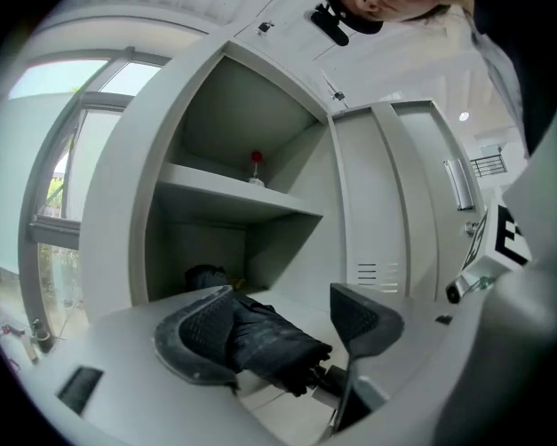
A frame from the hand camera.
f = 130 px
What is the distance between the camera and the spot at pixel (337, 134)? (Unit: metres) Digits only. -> 0.246
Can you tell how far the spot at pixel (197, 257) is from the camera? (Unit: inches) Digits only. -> 16.0
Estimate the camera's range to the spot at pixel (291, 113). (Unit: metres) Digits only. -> 0.274
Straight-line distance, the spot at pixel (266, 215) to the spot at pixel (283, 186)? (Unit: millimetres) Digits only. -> 119
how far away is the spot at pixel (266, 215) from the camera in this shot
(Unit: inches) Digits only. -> 12.1
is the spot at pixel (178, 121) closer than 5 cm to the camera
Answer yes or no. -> No.
